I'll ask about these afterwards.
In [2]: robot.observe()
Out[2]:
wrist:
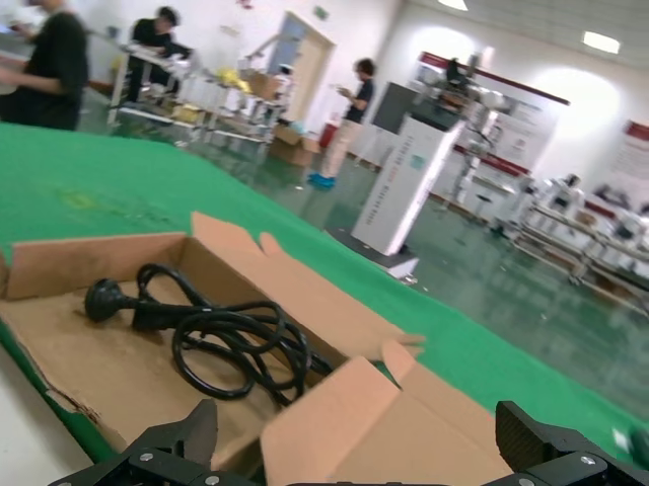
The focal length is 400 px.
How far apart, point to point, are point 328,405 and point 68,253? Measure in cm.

25.9 centimetres

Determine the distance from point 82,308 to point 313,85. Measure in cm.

682.6 centimetres

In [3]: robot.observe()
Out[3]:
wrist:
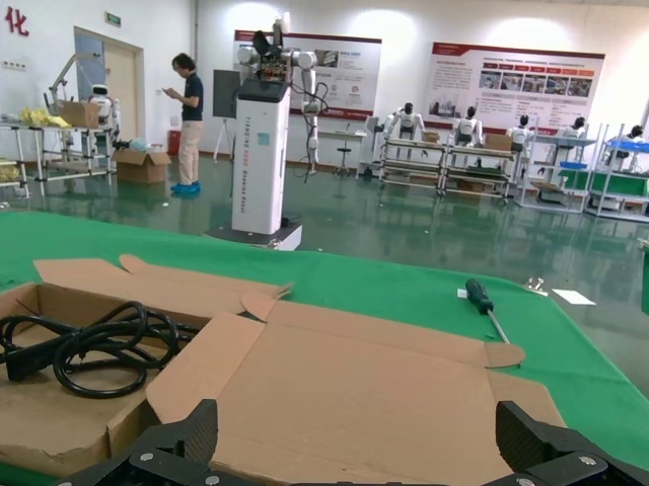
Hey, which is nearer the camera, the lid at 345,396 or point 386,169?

The lid at 345,396

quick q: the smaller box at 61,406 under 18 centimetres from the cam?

No

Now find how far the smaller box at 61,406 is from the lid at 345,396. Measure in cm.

25.6 centimetres

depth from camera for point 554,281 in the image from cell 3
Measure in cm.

310.3 centimetres

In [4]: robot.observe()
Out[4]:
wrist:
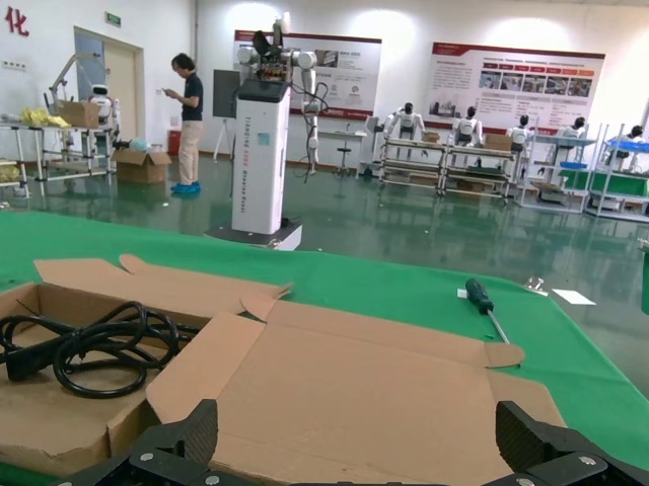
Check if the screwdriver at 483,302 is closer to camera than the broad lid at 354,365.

No

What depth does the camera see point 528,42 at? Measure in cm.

609.2 centimetres

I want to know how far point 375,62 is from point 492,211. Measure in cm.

311.4 centimetres

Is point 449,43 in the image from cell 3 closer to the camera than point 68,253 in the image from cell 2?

No

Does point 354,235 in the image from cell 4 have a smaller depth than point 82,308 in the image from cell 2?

No

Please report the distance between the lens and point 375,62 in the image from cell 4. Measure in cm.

645.8 centimetres

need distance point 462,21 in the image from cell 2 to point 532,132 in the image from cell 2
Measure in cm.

212.3 centimetres

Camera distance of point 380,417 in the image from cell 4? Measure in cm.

31.9 centimetres

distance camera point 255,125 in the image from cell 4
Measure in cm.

245.6 centimetres

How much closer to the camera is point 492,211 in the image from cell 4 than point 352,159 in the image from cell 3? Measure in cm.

151.5 centimetres

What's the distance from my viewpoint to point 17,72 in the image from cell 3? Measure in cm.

481.0 centimetres

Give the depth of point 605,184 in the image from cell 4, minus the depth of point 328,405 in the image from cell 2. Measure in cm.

483.6 centimetres

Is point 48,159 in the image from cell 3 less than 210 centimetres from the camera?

No

